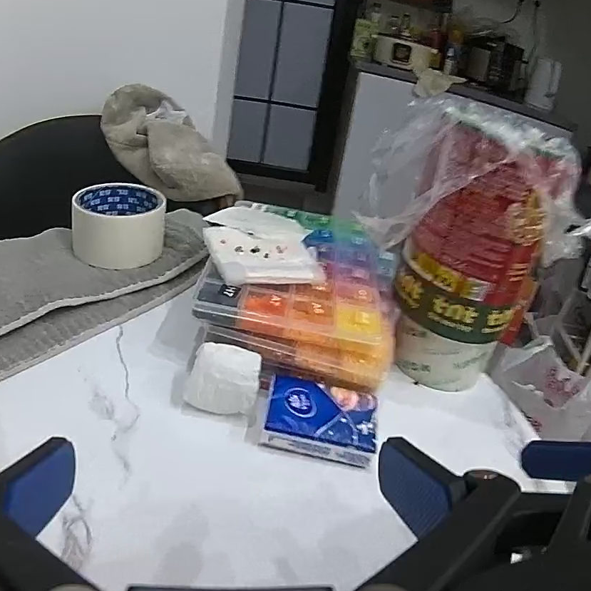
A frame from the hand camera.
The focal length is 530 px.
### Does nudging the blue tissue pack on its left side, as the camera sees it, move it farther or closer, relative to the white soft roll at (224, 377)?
farther

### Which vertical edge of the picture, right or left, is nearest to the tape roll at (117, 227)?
left

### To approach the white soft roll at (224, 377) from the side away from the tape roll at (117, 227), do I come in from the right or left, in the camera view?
right

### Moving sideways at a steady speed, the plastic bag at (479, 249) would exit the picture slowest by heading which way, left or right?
left

